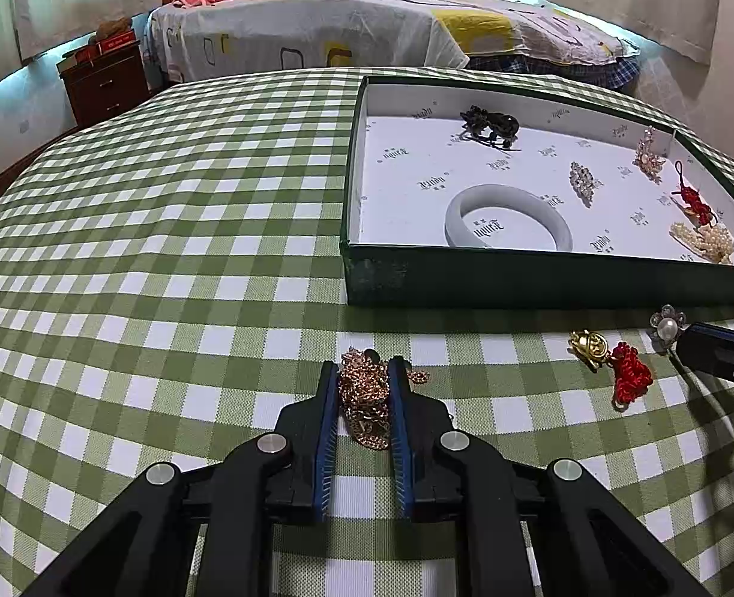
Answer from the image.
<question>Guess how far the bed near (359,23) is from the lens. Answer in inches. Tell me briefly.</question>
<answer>The distance between the lens and the bed near (359,23) is 21.0 inches.</answer>
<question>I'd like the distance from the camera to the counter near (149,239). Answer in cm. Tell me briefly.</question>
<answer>The range from the camera to the counter near (149,239) is 18.5 centimeters.</answer>
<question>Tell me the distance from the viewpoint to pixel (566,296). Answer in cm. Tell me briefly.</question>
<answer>Pixel (566,296) is at a depth of 14.6 centimeters.</answer>
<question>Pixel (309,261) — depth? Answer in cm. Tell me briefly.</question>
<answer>The camera is separated from pixel (309,261) by 17.3 centimeters.</answer>
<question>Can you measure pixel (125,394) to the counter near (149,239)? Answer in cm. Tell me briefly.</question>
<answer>The distance separating pixel (125,394) and the counter near (149,239) is roughly 9.9 centimeters.</answer>
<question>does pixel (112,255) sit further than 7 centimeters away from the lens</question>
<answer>yes</answer>
